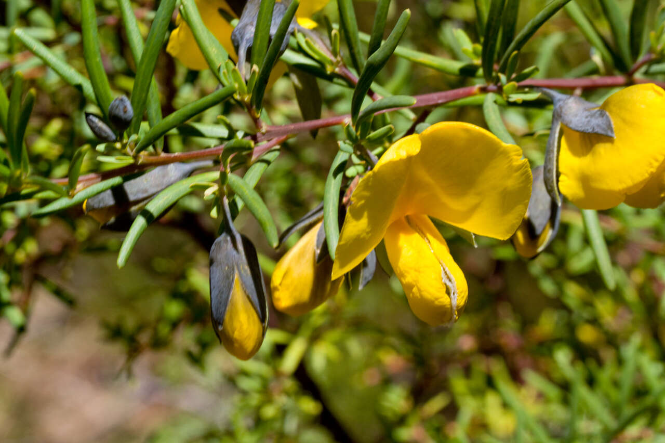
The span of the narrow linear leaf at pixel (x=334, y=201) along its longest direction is 13mm.
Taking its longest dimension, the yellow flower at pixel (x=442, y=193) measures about 24mm.
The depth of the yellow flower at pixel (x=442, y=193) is 79mm.
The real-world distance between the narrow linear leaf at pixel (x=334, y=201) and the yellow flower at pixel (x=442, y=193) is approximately 13mm.
